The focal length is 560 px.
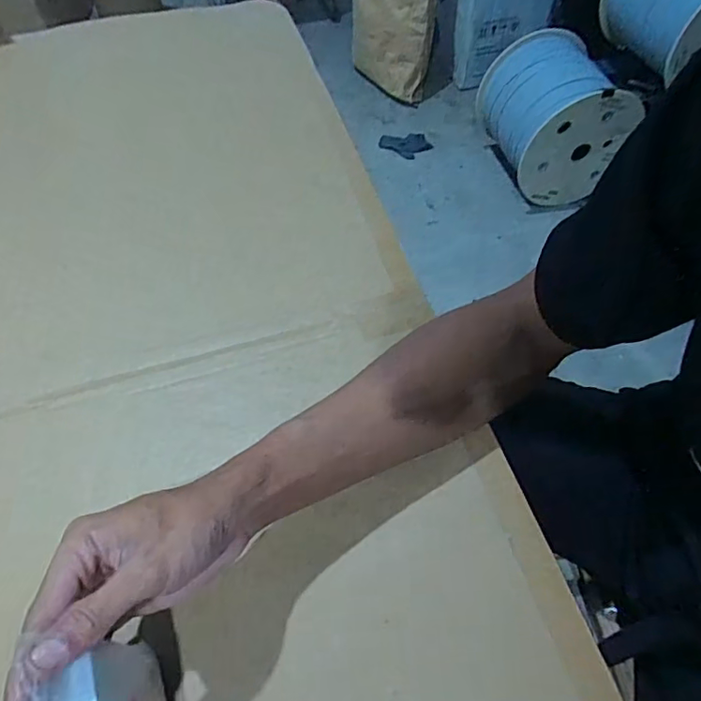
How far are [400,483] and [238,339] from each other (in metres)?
0.192

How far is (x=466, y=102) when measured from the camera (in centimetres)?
186.9

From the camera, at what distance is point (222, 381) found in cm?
47.9

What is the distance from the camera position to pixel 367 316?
0.508 m

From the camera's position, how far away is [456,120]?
1.831m

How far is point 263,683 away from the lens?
0.347 meters

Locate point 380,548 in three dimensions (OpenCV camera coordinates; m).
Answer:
(0.021, 0.138, 0.390)

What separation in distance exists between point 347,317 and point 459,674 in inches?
11.42

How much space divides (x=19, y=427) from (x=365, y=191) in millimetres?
394

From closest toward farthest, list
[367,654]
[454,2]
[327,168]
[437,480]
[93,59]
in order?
[367,654] → [437,480] → [327,168] → [93,59] → [454,2]

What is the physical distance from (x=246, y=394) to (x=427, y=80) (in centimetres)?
175.6

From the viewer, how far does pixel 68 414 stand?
0.463m

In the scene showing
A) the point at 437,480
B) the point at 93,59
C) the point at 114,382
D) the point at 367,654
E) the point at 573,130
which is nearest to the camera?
the point at 367,654

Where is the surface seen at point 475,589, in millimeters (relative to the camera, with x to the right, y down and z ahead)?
(84, 160, 374)

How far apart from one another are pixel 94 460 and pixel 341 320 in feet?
0.770

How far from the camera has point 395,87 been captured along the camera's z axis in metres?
1.899

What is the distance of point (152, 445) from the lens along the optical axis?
0.449 m

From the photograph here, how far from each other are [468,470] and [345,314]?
7.03 inches

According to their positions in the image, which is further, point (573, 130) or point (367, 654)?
point (573, 130)

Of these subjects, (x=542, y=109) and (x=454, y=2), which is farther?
(x=454, y=2)

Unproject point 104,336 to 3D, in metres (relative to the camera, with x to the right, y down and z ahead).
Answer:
(-0.218, -0.012, 0.496)

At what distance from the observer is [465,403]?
39.9 cm

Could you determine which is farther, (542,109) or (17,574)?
(542,109)
